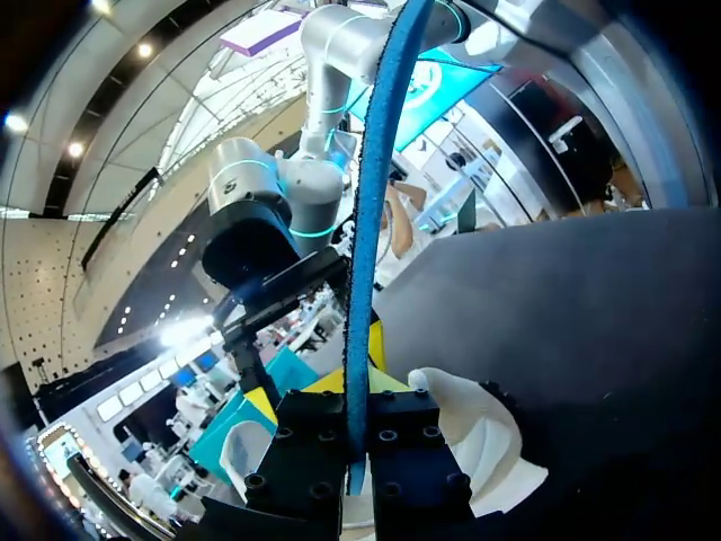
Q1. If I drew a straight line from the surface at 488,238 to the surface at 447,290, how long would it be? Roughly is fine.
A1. 170 mm or so.

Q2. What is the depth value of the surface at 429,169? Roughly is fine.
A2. Close to 4093 mm.

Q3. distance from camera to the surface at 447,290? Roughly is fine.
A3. I'd estimate 485 mm.

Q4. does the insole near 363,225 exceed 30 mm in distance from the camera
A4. yes

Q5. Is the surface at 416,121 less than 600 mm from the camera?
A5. no

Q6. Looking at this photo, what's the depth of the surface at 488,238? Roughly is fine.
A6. 504 mm from the camera.

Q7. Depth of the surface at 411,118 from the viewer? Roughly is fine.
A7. The depth is 1123 mm.

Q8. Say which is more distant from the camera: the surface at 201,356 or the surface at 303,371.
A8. I think the surface at 201,356.

